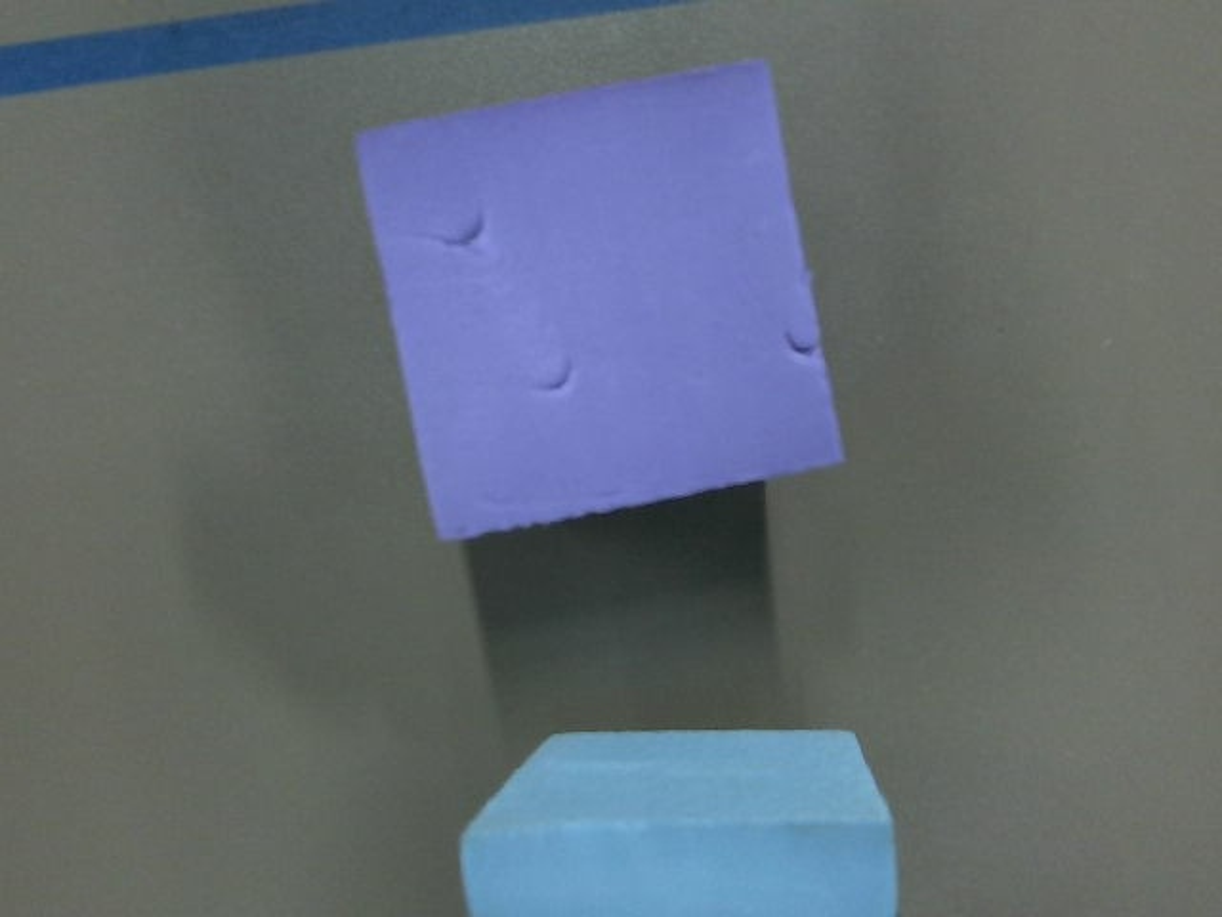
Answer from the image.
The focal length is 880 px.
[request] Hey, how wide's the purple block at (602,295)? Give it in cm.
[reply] 6.0 cm.
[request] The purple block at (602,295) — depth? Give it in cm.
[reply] 12.8 cm.
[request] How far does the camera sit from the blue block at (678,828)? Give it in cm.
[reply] 11.6 cm.
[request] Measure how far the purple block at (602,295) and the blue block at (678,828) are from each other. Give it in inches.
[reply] 2.9 in.
